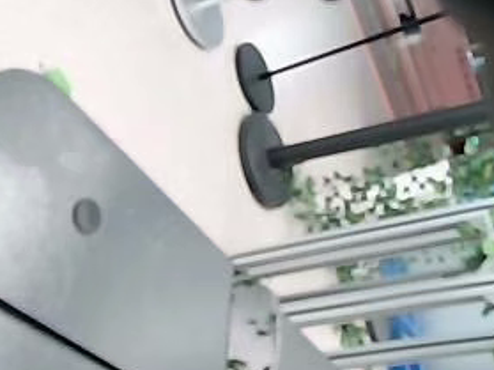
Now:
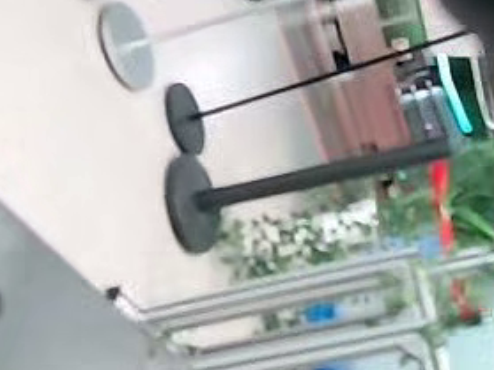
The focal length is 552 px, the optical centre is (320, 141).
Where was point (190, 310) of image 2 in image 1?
[268, 259]
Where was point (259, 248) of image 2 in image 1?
[331, 205]
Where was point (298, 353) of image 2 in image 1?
[376, 300]
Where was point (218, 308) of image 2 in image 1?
[295, 258]
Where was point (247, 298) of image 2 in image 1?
[323, 247]
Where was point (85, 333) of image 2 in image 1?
[179, 255]
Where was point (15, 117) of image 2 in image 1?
[97, 73]
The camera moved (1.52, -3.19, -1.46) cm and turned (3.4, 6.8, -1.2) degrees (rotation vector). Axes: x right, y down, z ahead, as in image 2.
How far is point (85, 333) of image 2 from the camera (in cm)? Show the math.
Same point in image 1: (179, 255)
Lens distortion: small
Without the rotation = (179, 255) rotated by (-3.4, -6.8, 1.2) degrees = (101, 291)
Parallax in y = 291 - 333 = -42 px
Pixels from centre = 291 - 141 = 150 px
Depth = (focal length × move down - pixels from centre × move ahead) / parallax = (552 × (-3.19) - 150 × (-1.46)) / (-42) = (-1760.88 - (-219)) / (-42) = -1541.88 / (-42) = 36.7 cm
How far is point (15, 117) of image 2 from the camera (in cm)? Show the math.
Same point in image 1: (97, 73)
Lens distortion: small
Without the rotation = (97, 73) rotated by (-3.4, -6.8, 1.2) degrees = (19, 98)
Parallax in y = 98 - 117 = -19 px
Pixels from centre = 98 - 141 = -43 px
Depth = (focal length × move down - pixels from centre × move ahead) / parallax = (552 × (-3.19) - (-43) × (-1.46)) / (-19) = (-1760.88 - 62.78) / (-19) = -1823.66 / (-19) = 96.0 cm
